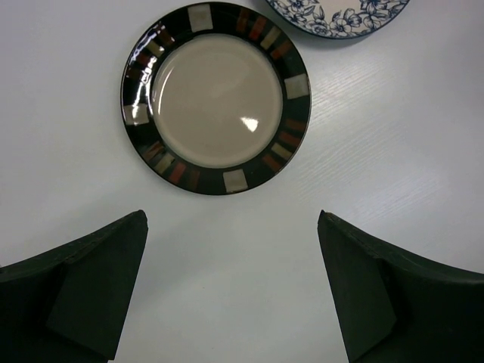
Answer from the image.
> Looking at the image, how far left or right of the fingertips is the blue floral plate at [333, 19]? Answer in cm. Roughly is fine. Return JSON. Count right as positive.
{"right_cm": 12}
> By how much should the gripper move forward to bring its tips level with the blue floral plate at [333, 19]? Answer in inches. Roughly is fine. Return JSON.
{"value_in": 12}
